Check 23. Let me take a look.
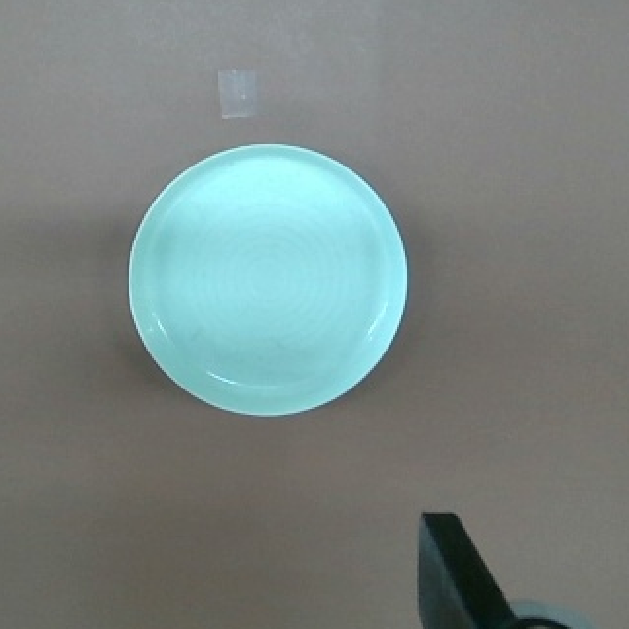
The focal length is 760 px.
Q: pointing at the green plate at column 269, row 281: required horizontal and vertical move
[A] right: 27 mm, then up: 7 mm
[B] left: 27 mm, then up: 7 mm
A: A
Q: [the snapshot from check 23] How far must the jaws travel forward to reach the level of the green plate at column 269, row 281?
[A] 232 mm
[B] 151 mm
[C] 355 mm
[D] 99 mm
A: C
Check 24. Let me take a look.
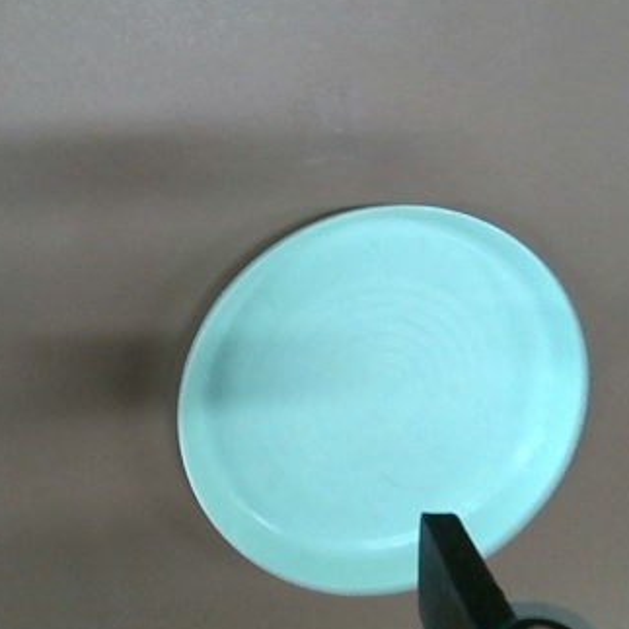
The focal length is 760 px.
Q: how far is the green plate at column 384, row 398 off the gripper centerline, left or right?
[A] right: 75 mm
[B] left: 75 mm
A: A
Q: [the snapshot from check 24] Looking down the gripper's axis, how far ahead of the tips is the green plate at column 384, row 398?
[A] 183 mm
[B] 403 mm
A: A
